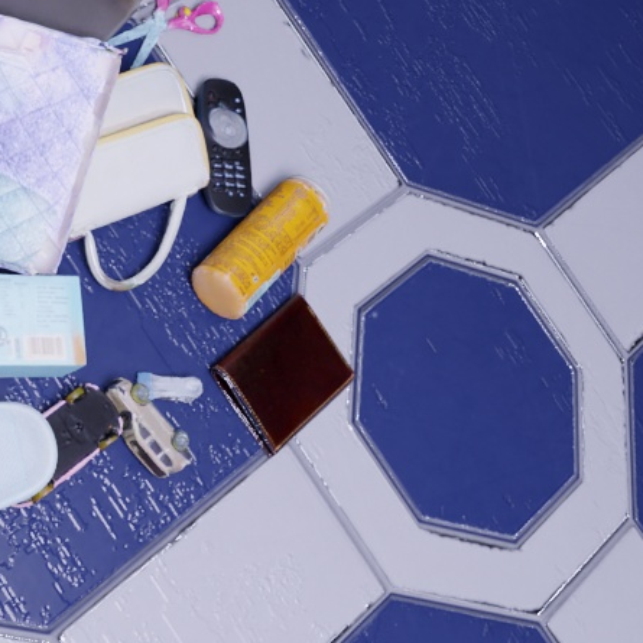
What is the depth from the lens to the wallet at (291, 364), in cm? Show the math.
Edges: (240, 413), (329, 336)
Real size across the line of sight ≈ 10.5 cm
Size in the image = √((329 - 240)² + (413 - 336)²) = 118 px
Focal length ≈ 1330 px
Distance = focal length × real size / size in the image = 1330 × 10.5 / 118 = 118.3 cm
